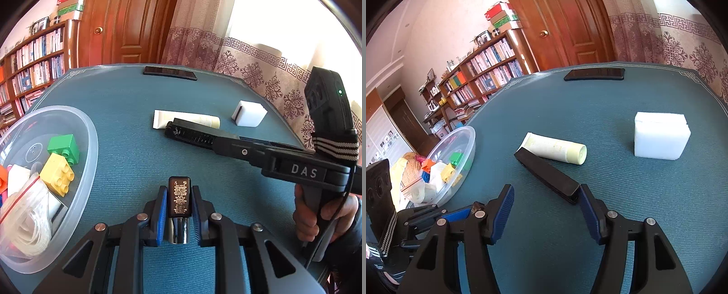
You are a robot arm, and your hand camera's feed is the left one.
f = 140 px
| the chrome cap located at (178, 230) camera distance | 98 millimeters |
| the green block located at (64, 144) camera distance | 109 millimeters |
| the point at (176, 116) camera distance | 203 millimeters |
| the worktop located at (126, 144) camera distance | 168 millimeters |
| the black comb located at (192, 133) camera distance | 174 millimeters |
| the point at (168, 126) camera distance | 180 millimeters |
